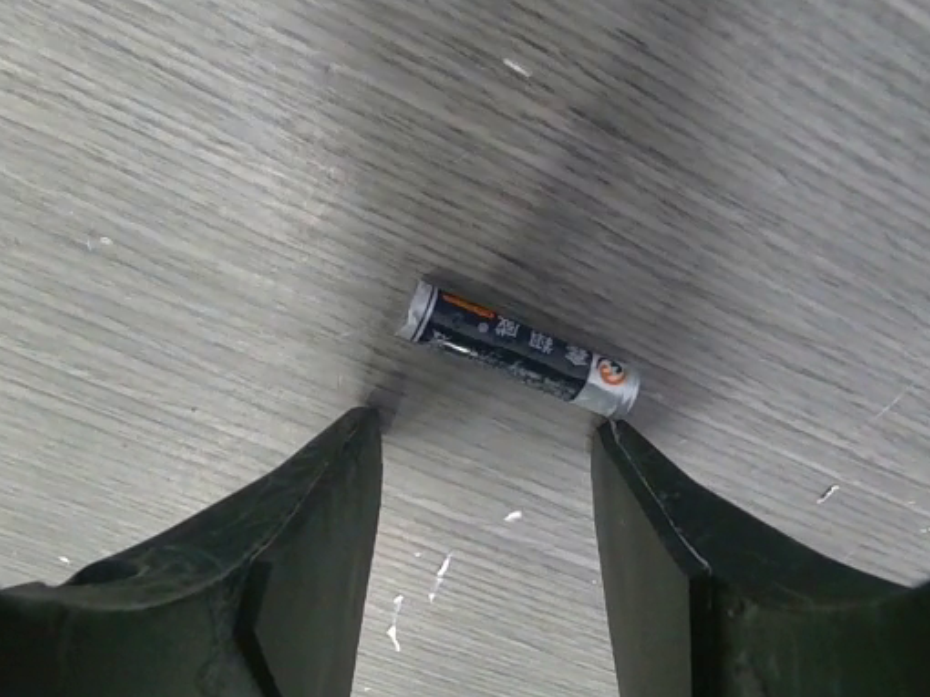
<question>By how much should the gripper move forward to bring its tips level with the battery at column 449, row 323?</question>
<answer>About 0.6cm, forward only.</answer>
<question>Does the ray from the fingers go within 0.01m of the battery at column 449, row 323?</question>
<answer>No.</answer>
